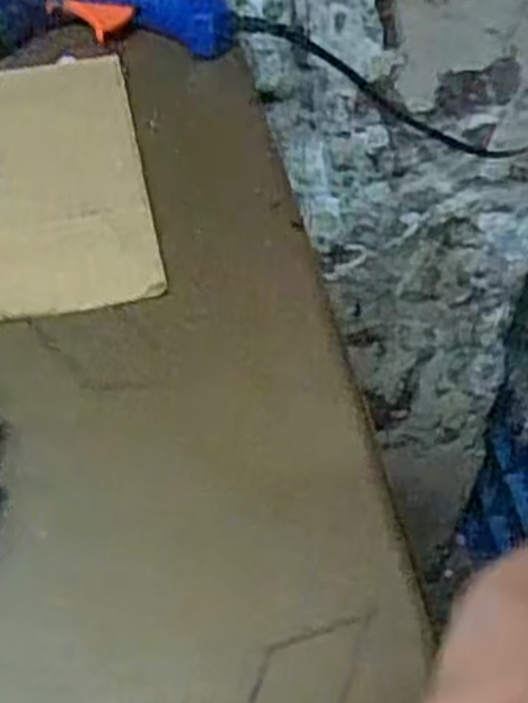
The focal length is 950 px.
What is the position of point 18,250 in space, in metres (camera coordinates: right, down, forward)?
(-0.103, -0.042, 0.407)

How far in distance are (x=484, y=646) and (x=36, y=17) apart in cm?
39.5

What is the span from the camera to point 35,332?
1.249 ft

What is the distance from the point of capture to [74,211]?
16.52 inches

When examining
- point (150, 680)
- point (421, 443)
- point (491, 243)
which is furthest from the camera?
point (421, 443)

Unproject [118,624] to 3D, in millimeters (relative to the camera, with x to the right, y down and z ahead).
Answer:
(-47, 88, 303)

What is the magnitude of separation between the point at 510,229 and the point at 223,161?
0.260 m

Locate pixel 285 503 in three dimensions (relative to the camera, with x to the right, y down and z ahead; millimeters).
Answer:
(8, 53, 329)

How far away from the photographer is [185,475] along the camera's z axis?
34.0cm

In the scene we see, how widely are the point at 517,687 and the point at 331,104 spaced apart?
0.395m

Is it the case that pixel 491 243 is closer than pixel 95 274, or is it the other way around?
pixel 95 274

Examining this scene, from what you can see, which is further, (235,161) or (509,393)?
(509,393)

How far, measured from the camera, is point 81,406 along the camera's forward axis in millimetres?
359

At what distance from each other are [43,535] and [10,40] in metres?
0.279

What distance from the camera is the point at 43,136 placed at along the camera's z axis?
45.2 cm

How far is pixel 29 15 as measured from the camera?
49.3cm

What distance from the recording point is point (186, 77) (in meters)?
0.477

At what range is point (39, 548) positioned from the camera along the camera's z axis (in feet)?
1.050

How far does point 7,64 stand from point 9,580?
0.915 ft

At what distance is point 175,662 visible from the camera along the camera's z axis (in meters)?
0.297

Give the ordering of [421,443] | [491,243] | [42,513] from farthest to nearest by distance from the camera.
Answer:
1. [421,443]
2. [491,243]
3. [42,513]

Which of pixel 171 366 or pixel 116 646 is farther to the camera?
pixel 171 366

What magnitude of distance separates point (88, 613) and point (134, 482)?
0.169 feet
